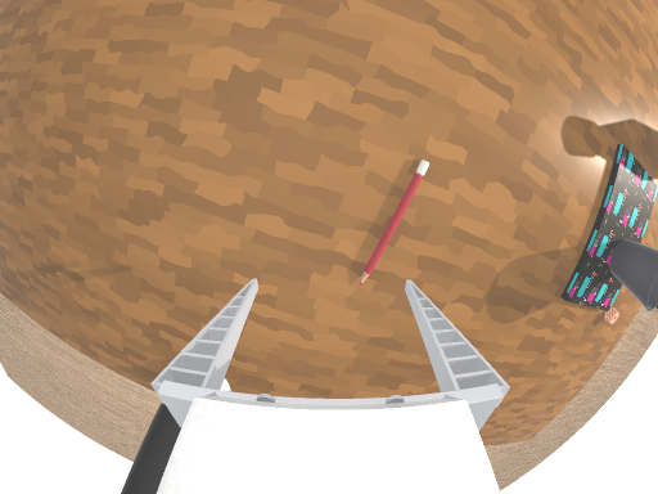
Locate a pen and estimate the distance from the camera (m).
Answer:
[395, 219], 0.227 m

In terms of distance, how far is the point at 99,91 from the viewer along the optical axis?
0.586 ft

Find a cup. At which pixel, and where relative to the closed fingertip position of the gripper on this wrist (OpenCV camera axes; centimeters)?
(635,270), offset (37.0, 0.8, 4.5)

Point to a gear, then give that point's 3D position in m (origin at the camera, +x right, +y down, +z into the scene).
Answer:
(611, 315), at (0.450, 0.110, 0.279)

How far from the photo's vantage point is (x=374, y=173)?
21.9cm

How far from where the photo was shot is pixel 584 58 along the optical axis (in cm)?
16.3

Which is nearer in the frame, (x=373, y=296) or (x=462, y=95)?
(x=462, y=95)

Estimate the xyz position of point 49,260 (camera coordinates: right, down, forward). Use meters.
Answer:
(-0.376, 0.018, 0.246)

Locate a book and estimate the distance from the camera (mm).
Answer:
(611, 229), 227 mm

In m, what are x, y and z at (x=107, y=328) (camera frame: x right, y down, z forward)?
(-0.296, 0.109, 0.284)

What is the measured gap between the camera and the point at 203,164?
213mm

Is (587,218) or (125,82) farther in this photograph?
(587,218)

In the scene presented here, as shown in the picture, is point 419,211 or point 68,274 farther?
point 68,274

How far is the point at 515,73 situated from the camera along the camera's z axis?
0.181m

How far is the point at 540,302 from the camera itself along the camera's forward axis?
0.901 feet

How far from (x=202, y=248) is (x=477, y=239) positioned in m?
0.257

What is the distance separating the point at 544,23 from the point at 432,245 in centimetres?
26.2

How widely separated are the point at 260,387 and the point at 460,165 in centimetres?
33.0

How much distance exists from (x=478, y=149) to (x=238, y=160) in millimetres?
203

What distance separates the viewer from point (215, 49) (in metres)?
0.176

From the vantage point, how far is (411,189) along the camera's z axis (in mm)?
217
